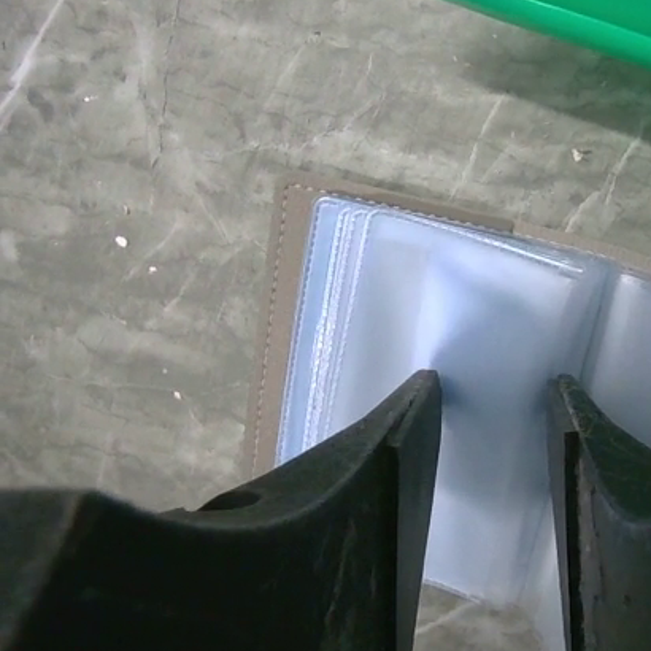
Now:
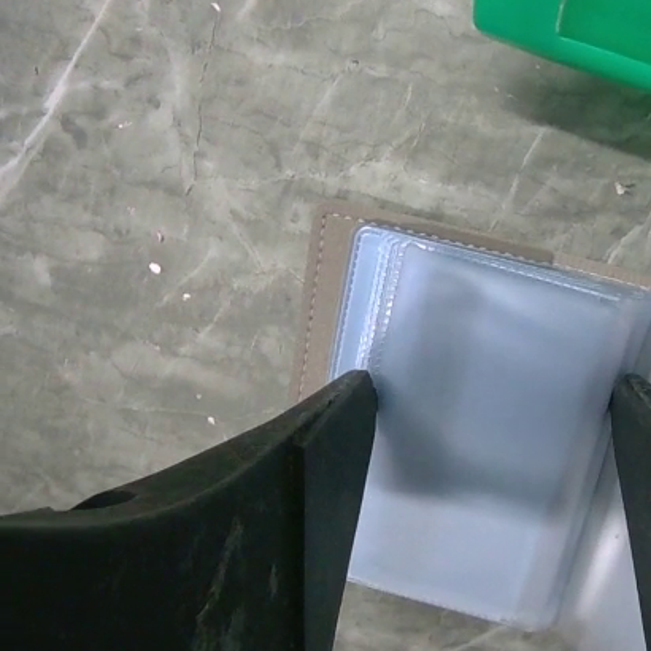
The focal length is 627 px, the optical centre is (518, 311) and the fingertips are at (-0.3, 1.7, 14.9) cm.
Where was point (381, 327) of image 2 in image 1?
[342, 295]
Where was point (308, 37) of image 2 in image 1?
[271, 9]
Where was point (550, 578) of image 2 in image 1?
[511, 554]
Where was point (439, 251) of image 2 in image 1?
[399, 221]
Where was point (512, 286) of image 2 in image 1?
[471, 252]
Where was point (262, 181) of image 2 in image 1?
[227, 153]
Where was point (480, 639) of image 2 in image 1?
[447, 616]
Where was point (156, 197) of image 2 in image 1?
[122, 170]
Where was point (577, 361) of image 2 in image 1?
[536, 327]
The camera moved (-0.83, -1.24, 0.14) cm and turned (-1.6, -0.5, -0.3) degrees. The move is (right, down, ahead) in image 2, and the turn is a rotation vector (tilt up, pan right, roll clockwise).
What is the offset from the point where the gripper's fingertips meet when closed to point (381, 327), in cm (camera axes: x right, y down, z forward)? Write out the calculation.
Match in image 1: (342, 295)
Lens distortion: small
Without the rotation = (342, 295) rotated by (1.6, 0.5, 0.3) degrees = (348, 277)
Parallax in y = 277 − 327 = -50 px
Pixels from centre = 277 − 311 = -34 px
Depth = (focal length × move down − pixels from centre × move ahead) / parallax = (627 × (-1.24) − (-34) × 0.14) / (-50) = (-777.48 − (-4.76)) / (-50) = -772.72 / (-50) = 15.5 cm
Right of the camera = (x − centre x) × depth / focal length = (381 − 518) × 15.5 / 627 = -3.4 cm
Down from the camera = (y − centre y) × depth / focal length = (327 − 311) × 15.5 / 627 = 0.4 cm
From the fingertips = (right, down, depth) − fingertips = (-3.4, 0.4, 15.5) − (-0.3, 1.7, 14.9) = (-3.1, -1.3, 0.6) cm
If I closed now, would that point be between the fingertips? maybe
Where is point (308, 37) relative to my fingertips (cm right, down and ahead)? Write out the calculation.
Match in image 1: (271, 9)
Lens distortion: small
Without the rotation = (271, 9) rotated by (1.6, 0.5, 0.3) degrees = (276, -13)
Parallax in y = -13 − 37 = -50 px
Pixels from centre = -13 − 311 = -324 px
Depth = (focal length × move down − pixels from centre × move ahead) / parallax = (627 × (-1.24) − (-324) × 0.14) / (-50) = (-777.48 − (-45.36)) / (-50) = -732.12 / (-50) = 14.6 cm
Right of the camera = (x − centre x) × depth / focal length = (308 − 518) × 14.6 / 627 = -4.9 cm
Down from the camera = (y − centre y) × depth / focal length = (37 − 311) × 14.6 / 627 = -6.4 cm
From the fingertips = (right, down, depth) − fingertips = (-4.9, -6.4, 14.6) − (-0.3, 1.7, 14.9) = (-4.6, -8.1, -0.3) cm
If I closed now, would that point be between the fingertips? no
